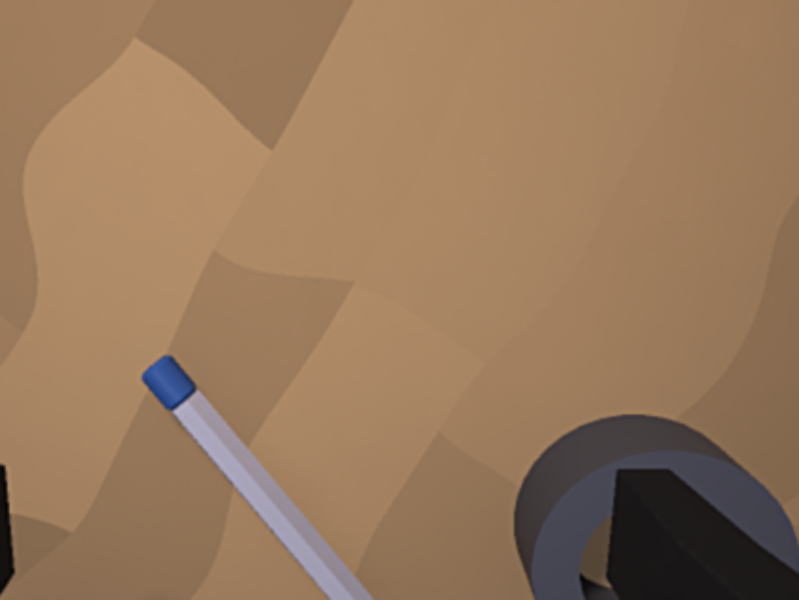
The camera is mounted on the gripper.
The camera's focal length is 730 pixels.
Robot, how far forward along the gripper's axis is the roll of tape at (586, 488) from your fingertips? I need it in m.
Roughly 0.021m.
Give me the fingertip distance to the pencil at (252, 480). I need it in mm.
Roughly 42mm.
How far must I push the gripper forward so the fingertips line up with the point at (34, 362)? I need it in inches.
Roughly 2.0in.
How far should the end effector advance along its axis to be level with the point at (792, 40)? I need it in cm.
Roughly 4.1cm.
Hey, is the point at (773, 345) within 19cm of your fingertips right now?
Yes.
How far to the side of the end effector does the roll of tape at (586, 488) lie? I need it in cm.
Right: 5.3cm.
